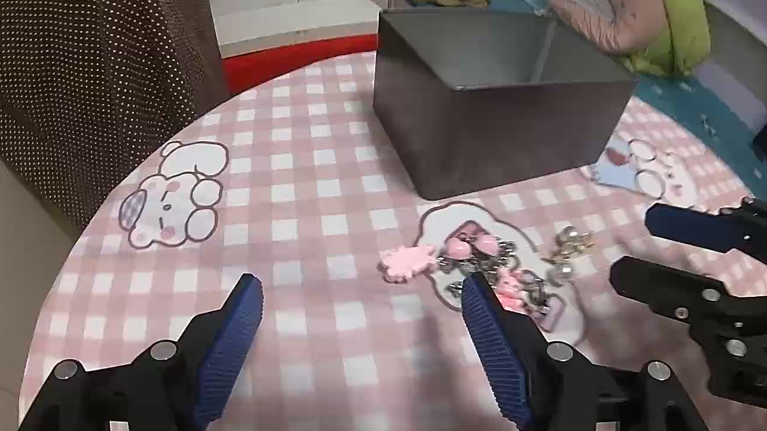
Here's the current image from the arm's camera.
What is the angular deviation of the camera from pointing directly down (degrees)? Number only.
38
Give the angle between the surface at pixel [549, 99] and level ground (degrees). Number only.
89
